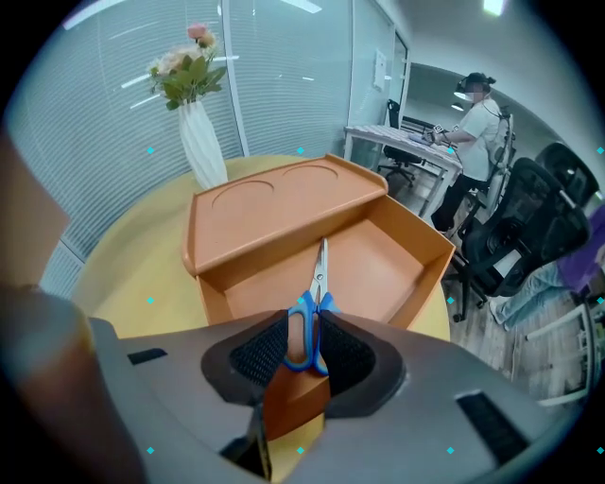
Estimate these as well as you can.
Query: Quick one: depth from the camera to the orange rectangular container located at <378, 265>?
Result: Approx. 16.9 cm.
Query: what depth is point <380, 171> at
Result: Approx. 209.3 cm.
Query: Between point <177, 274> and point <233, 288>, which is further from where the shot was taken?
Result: Point <177, 274>.
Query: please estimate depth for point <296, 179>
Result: Approx. 20.2 cm.
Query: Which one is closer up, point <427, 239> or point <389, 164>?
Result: Point <427, 239>.
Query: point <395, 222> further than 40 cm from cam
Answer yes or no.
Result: No.
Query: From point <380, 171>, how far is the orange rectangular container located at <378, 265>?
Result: Approx. 256.2 cm.
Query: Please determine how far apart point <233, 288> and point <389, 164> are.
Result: Approx. 274.2 cm.
